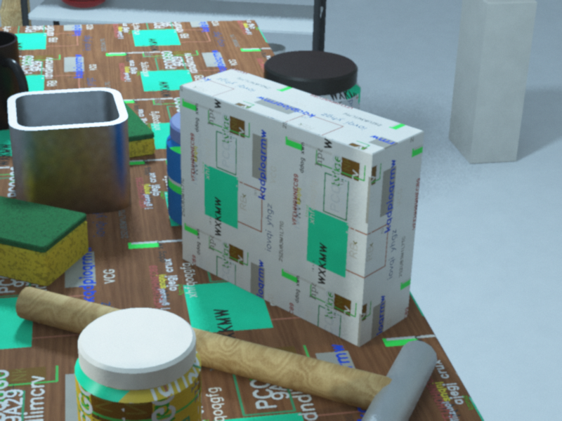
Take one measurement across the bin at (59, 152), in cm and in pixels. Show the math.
Real span ≈ 10.4 cm
Endpoints: (12, 155), (128, 148)
Span in pixels = √((128 − 12)² + (155 − 148)²) = 116 px
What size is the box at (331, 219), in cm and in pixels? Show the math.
Real span ≈ 20.4 cm
Endpoints: (181, 170), (413, 246)
Span in pixels = √((413 − 181)² + (246 − 170)²) = 244 px
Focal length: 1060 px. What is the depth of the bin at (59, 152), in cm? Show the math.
Depth = focal length × real span ÷ span in pixels = 1060 × 10.4 ÷ 116 = 95.0 cm
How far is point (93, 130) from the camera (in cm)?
94.8
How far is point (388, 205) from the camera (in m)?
0.761
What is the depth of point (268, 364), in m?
0.735
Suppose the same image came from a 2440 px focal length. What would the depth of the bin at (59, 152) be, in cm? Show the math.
Depth = focal length × real span ÷ span in pixels = 2440 × 10.4 ÷ 116 = 218.8 cm
